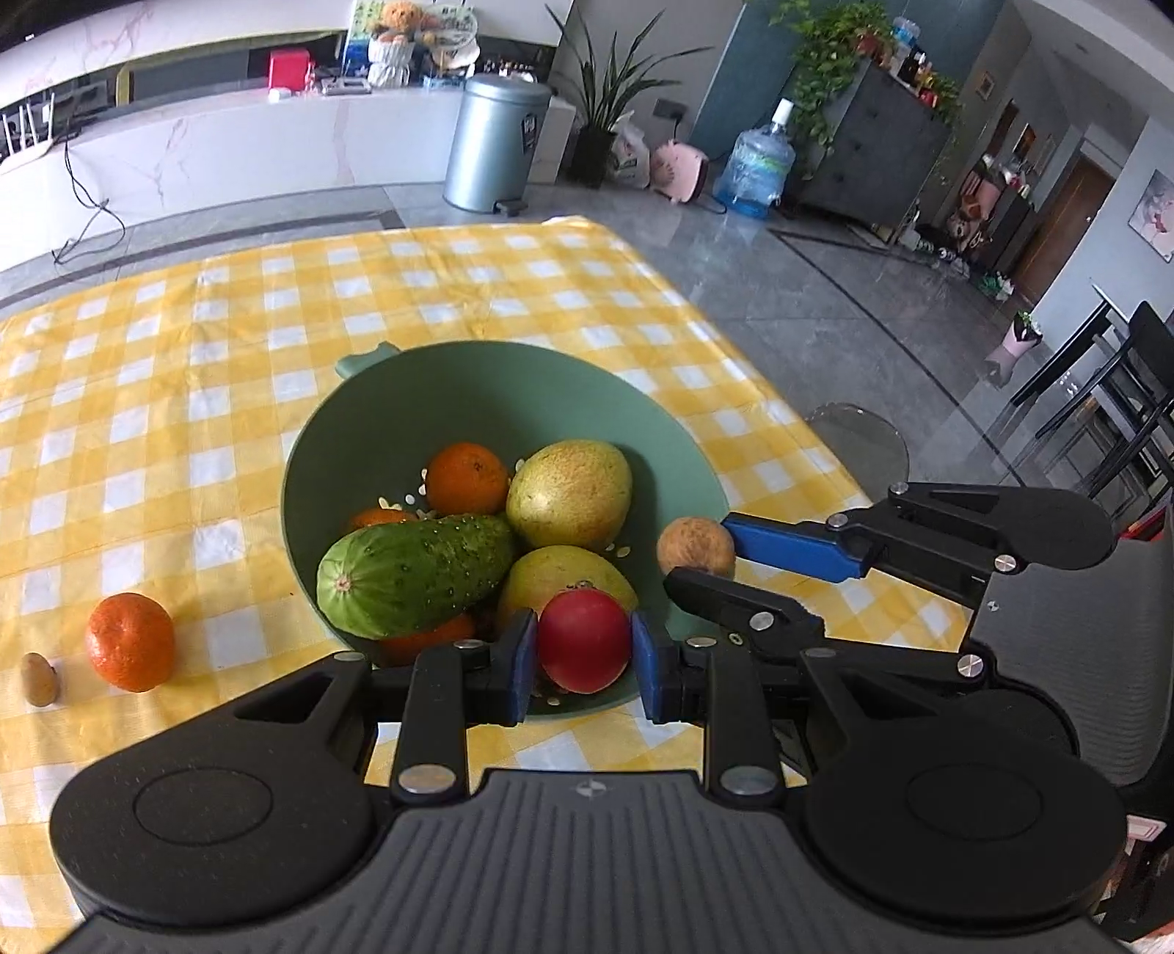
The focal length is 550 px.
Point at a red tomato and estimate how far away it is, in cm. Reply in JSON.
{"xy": [585, 640], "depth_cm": 14.4}
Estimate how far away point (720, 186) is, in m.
2.17
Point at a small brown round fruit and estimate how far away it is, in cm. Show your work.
Location: (695, 547)
Endpoints: (657, 544), (734, 548)
Size in pixels = sqrt((734 - 657)^2 + (548 - 544)^2) = 77 px
Actual size: about 2.8 cm
Distance from the camera = focal length * actual size / size in pixels = 550 * 2.8 / 77 = 20.0 cm
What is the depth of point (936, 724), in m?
0.06
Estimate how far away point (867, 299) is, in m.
2.01
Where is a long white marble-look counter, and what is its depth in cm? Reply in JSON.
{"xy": [221, 145], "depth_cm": 102.8}
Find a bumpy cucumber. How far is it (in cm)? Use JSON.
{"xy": [413, 571], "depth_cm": 14.4}
